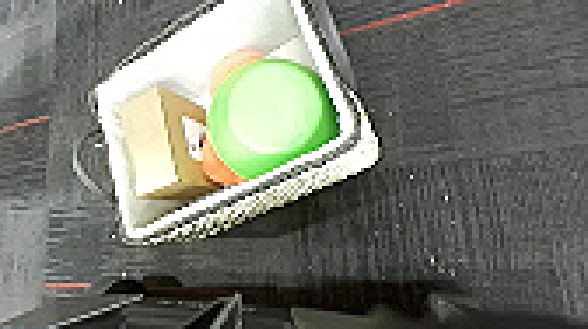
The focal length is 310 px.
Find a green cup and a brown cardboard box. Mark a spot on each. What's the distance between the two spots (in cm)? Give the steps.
Green cup: pixel (271, 117), depth ≈ 42.1 cm
Brown cardboard box: pixel (162, 117), depth ≈ 48.2 cm
Gap in the image plane ≈ 17.4 cm
Depth gap = 48.2 − 42.1 = 6.1 cm
Straight-line distance = √(gap in the image plane² + depth gap²) = √(17.4² + 6.1²) = 18.4 cm
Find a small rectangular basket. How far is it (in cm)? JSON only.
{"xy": [229, 26], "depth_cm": 47.9}
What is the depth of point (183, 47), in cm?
49.0
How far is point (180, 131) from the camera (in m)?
0.505
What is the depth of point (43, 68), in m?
0.897
